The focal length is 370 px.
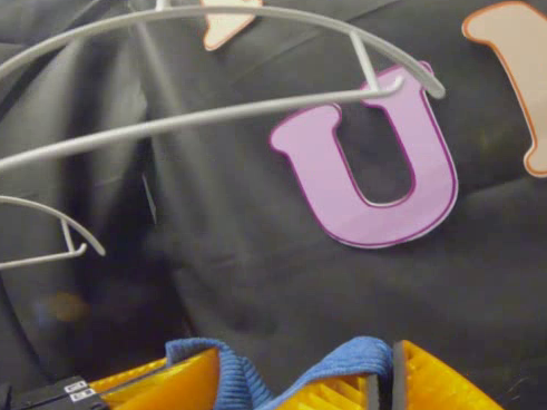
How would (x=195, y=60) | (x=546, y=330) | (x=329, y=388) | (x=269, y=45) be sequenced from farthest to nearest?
(x=195, y=60), (x=269, y=45), (x=546, y=330), (x=329, y=388)

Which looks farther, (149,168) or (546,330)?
(149,168)

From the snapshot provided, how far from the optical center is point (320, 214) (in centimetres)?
60.6

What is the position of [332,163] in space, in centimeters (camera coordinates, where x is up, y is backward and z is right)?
(8.0, -58.9, 9.9)

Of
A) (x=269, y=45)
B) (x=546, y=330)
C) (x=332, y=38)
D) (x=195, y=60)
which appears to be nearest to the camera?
(x=546, y=330)

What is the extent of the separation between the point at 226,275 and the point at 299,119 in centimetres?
36.7

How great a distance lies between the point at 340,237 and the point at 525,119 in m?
0.372

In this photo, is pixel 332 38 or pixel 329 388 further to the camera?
pixel 332 38

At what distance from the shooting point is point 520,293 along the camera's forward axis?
428 mm

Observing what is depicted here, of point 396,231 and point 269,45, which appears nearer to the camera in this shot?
point 396,231

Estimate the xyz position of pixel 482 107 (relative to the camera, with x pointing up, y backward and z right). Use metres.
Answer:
(0.169, -0.442, 0.304)

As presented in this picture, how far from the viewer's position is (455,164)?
1.567ft

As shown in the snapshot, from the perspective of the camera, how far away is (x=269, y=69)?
628 mm

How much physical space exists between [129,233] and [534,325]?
76.3cm

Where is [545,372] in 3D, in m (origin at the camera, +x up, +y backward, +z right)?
(-0.334, -0.398, 0.422)

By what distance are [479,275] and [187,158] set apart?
59.6 centimetres

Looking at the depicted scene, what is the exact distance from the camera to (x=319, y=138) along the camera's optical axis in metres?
0.599

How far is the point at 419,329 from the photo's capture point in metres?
0.515

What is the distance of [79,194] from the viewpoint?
67.6 cm

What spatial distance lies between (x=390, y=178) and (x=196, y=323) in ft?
1.739

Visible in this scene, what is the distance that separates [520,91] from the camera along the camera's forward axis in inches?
15.93

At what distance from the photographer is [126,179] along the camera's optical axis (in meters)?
0.692

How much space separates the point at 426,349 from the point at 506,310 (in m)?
0.156
